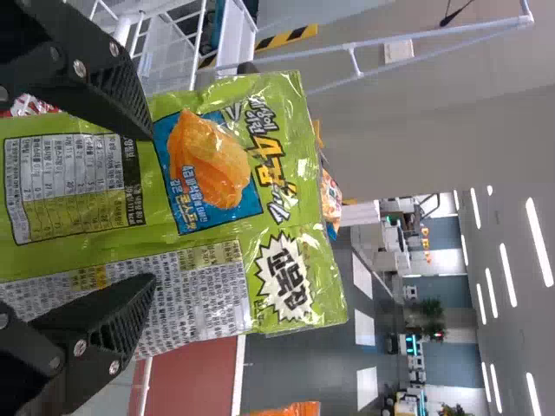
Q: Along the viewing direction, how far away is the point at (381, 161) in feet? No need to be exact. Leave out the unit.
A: 5
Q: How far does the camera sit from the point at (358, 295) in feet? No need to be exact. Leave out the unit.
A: 19
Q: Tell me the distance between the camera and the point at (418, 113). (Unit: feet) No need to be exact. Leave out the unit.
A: 4
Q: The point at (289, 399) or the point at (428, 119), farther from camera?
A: point at (289, 399)
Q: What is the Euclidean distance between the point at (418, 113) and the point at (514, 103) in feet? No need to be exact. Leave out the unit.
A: 1
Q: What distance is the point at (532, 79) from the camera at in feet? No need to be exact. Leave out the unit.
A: 4
